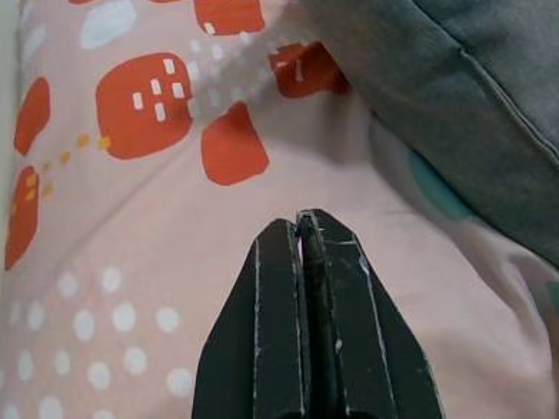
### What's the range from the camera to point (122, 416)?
27.4 centimetres

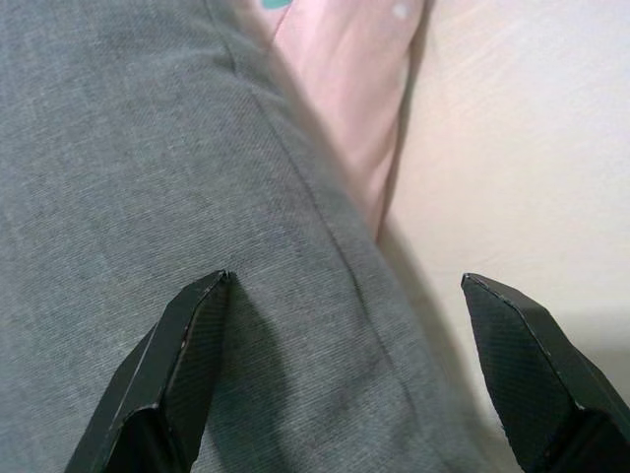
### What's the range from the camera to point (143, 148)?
11.3 centimetres

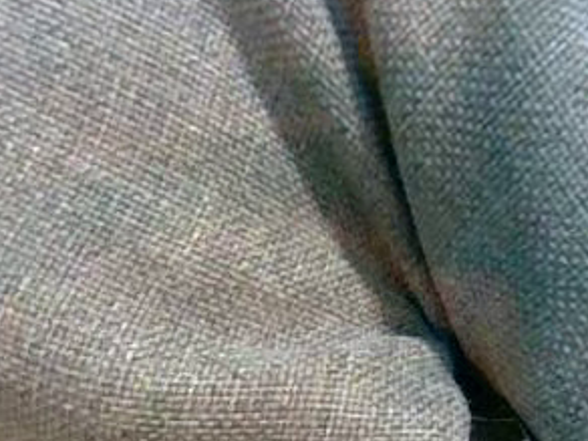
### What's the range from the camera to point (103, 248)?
7.7 centimetres

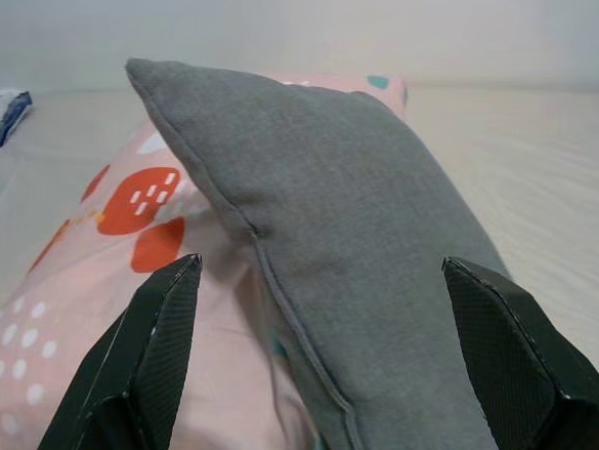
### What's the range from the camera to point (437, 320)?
23.5 centimetres

